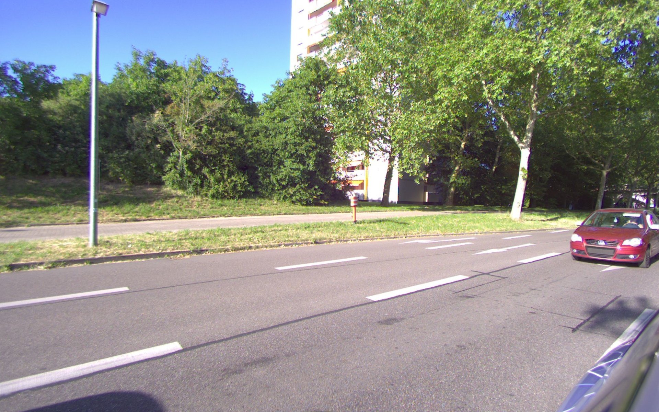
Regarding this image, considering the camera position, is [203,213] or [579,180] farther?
[579,180]

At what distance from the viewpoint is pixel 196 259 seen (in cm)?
873

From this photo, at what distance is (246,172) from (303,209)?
15.7ft

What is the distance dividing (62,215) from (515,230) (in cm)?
2163

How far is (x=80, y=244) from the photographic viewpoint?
9025mm

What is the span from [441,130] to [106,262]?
88.9 feet

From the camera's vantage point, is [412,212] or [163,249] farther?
[412,212]

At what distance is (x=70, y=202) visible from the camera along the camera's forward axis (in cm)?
1574

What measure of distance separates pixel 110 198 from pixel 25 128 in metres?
5.87

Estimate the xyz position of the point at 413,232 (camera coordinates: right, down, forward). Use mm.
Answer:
(3882, 1284, 15066)

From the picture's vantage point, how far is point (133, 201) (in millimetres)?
16958

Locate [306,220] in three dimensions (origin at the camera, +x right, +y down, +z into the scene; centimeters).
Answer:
(-90, 85, 1645)

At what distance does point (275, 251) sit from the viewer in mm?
10157

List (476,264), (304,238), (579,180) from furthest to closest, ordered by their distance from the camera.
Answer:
(579,180), (304,238), (476,264)

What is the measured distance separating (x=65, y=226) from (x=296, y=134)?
14.3 m

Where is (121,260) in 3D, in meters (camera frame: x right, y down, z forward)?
(-5.06, 1.38, 8.47)

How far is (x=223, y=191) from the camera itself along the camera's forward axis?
20.0 m

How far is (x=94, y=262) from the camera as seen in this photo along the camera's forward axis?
816 cm

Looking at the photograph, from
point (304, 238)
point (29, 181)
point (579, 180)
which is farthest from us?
point (579, 180)

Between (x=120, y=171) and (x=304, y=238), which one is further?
(x=120, y=171)

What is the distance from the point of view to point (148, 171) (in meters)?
19.3

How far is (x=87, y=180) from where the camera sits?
703 inches

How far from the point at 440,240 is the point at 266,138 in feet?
44.0
